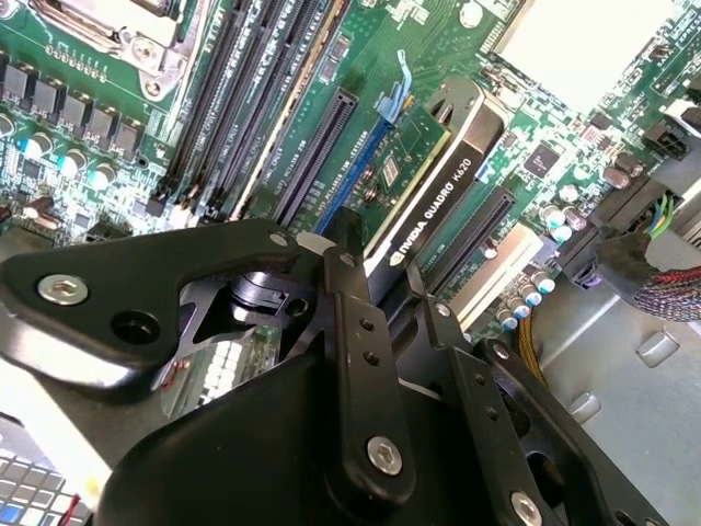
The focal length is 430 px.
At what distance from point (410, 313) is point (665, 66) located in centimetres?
14.5

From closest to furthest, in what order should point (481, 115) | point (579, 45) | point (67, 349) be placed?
point (67, 349) < point (481, 115) < point (579, 45)

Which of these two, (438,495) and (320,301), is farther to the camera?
(320,301)

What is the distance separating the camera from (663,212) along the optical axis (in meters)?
0.165

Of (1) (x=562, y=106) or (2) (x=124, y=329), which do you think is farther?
(1) (x=562, y=106)

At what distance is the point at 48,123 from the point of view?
175 mm

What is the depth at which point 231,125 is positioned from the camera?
17.7 centimetres

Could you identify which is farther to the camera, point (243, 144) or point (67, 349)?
point (243, 144)

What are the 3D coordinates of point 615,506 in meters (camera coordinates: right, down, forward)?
(0.048, 0.044, 0.078)

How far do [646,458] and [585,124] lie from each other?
130 mm

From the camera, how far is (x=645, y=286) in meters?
0.138

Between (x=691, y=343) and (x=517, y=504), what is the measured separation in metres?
0.135

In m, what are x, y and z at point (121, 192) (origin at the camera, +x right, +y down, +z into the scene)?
(-0.101, -0.031, 0.191)

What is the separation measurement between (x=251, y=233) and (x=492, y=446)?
70mm

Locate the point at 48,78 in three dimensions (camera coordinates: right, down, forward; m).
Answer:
(-0.116, -0.071, 0.166)

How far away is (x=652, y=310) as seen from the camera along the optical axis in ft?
0.456

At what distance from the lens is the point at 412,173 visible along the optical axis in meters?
0.129

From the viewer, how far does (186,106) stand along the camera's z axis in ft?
0.566

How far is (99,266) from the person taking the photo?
73 mm

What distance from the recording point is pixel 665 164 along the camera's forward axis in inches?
7.30

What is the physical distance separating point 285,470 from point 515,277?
0.182m

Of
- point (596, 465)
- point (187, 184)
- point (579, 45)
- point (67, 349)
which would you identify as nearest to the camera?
point (67, 349)

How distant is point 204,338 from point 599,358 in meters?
0.167
